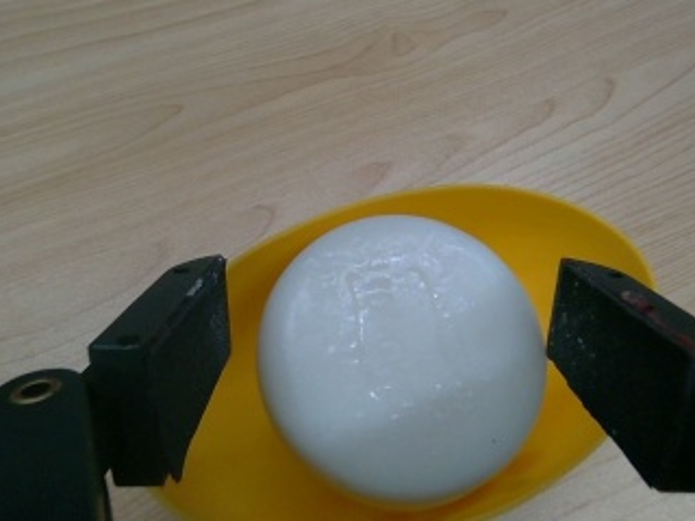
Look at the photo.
The yellow bowl @ (580, 231) sits 4.9 inches from the camera.
The range from the camera to the ball @ (400, 359) is 3.8 inches.
In the real scene, the yellow bowl @ (580, 231) and the ball @ (400, 359) are separated by 2.5 inches, point to point.
The segment joining point (205, 83) and point (615, 409) has a length of 7.7 inches.
